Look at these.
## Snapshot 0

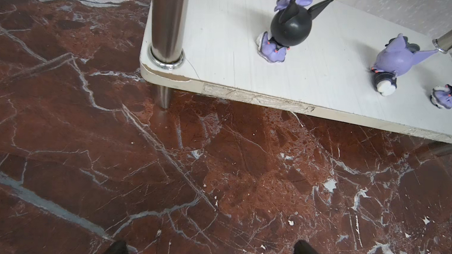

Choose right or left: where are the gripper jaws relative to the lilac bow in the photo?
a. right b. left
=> b. left
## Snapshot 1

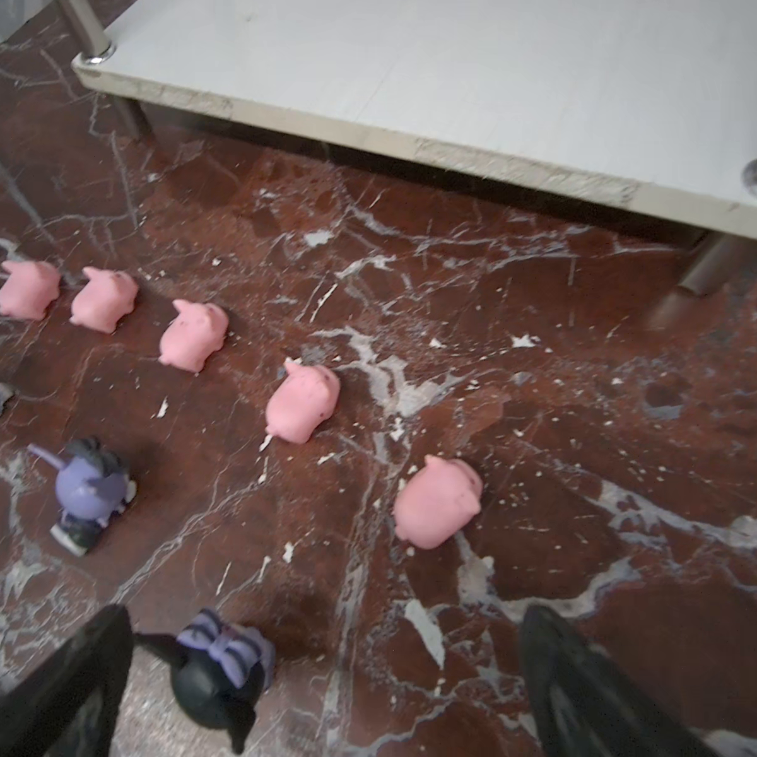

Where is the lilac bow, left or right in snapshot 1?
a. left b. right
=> a. left
